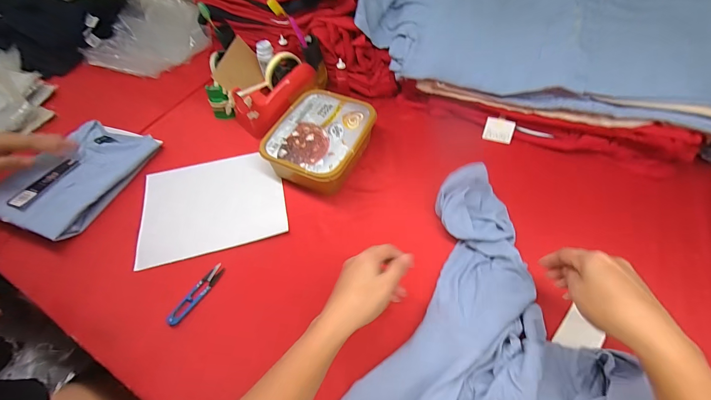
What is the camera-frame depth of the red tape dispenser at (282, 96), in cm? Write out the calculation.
Edges: (239, 124), (306, 62)
Actual span parallel to the image plane ≈ 19.0 cm
Span in pixels = sqrt((306 - 239)^2 + (124 - 62)^2) = 91 px
Focal length ≈ 310 px
Distance from the camera = focal length * actual span / span in pixels = 310 * 19.0 / 91 = 64.7 cm
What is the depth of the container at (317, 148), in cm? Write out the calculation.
Edges: (344, 95), (289, 181)
Actual span parallel to the image plane ≈ 19.6 cm
Span in pixels = sqrt((344 - 289)^2 + (181 - 95)^2) = 102 px
Distance from the camera = focal length * actual span / span in pixels = 310 * 19.6 / 102 = 59.6 cm
